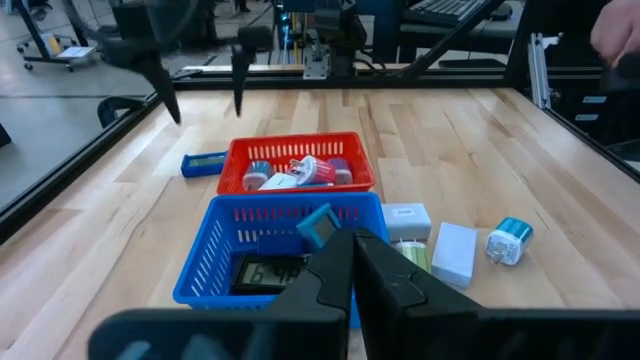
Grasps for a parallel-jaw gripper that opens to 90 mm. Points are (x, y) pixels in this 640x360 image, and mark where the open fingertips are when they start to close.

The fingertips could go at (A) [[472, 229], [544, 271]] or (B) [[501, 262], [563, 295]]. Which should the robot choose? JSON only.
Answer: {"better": "A", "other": "finger_hits_object"}

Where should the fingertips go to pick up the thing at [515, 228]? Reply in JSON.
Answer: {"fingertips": [[481, 234], [535, 262]]}

